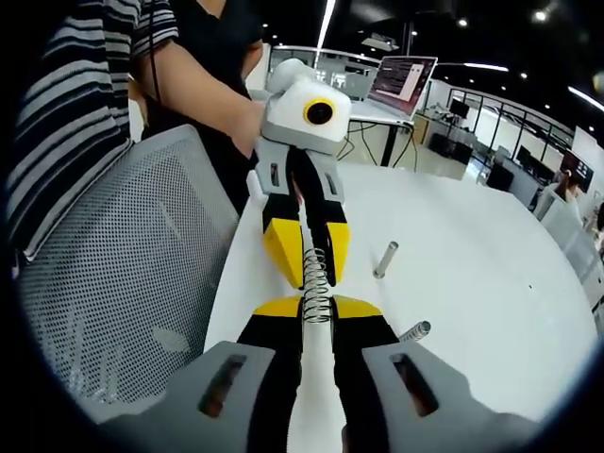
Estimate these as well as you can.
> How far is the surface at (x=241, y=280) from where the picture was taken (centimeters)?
22.5 centimeters.
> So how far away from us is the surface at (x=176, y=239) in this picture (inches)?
7.6 inches.
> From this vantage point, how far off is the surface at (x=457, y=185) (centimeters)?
61.2 centimeters.
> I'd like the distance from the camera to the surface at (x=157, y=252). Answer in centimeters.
16.3 centimeters.
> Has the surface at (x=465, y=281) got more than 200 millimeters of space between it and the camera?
Yes.
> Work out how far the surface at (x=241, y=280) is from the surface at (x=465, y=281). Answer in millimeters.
349 millimeters.
